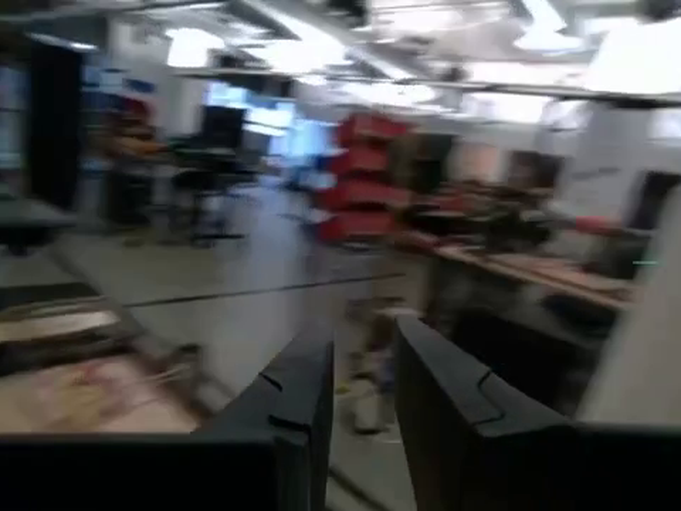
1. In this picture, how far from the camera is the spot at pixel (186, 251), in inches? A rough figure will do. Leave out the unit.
170
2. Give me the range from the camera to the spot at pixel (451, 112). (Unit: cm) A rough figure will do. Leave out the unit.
491
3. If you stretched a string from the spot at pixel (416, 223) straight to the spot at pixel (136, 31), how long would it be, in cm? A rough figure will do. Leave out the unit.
400
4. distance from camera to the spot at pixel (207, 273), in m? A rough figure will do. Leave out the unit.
3.86
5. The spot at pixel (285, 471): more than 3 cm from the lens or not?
yes
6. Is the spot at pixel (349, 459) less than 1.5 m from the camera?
no
